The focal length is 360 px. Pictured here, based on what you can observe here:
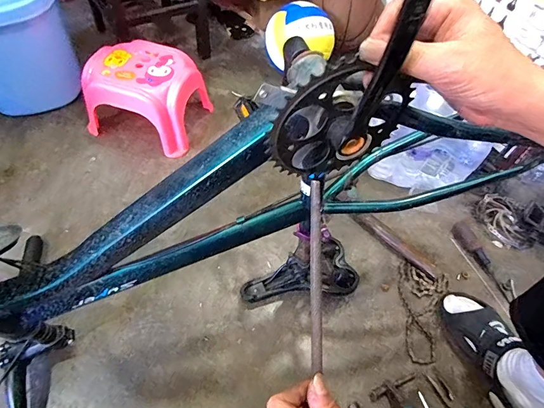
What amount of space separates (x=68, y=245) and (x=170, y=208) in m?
0.514

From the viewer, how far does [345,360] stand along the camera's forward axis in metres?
0.704

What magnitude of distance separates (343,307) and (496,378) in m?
0.289

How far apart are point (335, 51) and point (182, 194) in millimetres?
944

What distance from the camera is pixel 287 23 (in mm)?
1023

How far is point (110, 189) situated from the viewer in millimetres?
882

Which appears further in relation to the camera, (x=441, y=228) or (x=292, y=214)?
(x=441, y=228)

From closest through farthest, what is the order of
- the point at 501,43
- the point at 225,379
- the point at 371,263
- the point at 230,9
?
the point at 501,43, the point at 225,379, the point at 371,263, the point at 230,9

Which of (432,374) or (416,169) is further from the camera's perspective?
(416,169)

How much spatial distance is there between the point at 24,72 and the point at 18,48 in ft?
0.198

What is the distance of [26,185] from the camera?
881 mm

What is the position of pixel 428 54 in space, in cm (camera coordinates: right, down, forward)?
(11.0, -10.5, 25.6)

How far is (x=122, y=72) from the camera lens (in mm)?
867

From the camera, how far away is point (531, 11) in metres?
0.824

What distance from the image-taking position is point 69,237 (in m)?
0.801

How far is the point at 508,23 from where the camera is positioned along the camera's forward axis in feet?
2.874

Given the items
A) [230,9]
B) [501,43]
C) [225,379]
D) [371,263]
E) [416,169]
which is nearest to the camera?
[501,43]

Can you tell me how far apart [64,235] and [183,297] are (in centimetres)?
30.4

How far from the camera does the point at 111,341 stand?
0.696 m

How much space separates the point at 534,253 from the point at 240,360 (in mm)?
725

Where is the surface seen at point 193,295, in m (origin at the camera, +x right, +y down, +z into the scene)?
(-0.163, 0.191, 0.758)

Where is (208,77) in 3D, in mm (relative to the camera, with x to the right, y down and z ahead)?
(-200, -401, 1151)

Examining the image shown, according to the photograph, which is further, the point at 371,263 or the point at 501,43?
the point at 371,263
